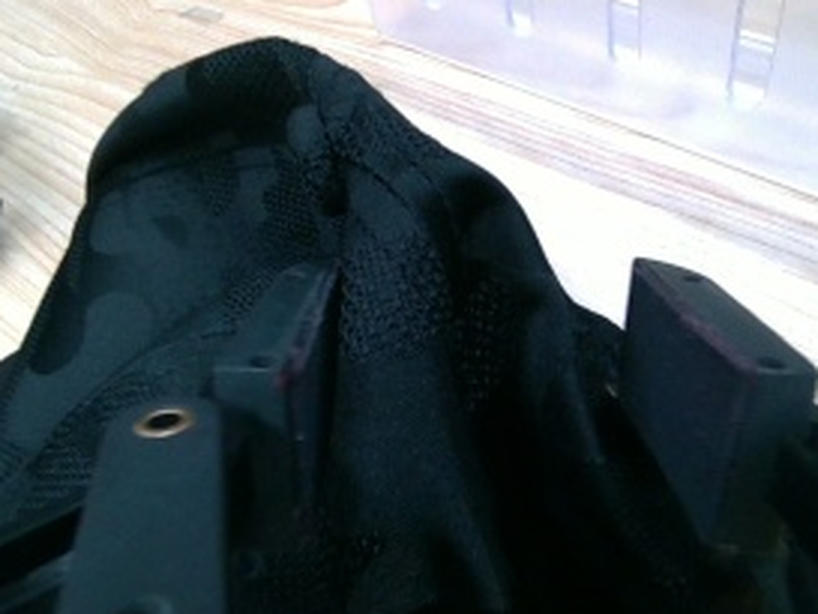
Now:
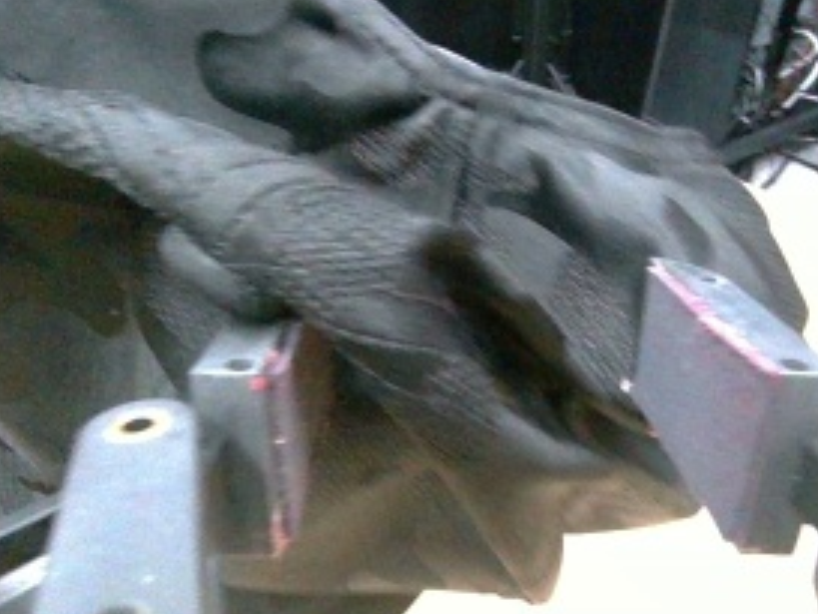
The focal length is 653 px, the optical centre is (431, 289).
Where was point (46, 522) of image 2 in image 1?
on the gripper
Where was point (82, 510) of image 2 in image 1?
on the gripper
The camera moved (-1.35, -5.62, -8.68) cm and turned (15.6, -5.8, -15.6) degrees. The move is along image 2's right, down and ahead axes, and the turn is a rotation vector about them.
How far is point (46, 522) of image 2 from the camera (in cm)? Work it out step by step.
Same point in image 1: it moves with the camera, so can't triangulate
Depth ~ 6.9 cm
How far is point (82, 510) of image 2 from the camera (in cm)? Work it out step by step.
Same point in image 1: it moves with the camera, so can't triangulate
Depth ~ 6.0 cm
